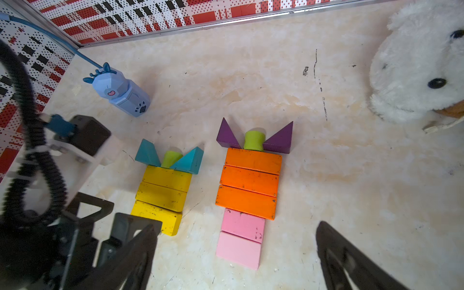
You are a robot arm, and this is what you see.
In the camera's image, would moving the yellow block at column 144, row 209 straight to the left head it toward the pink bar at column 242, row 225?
no
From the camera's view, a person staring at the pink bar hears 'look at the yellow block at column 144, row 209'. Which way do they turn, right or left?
left
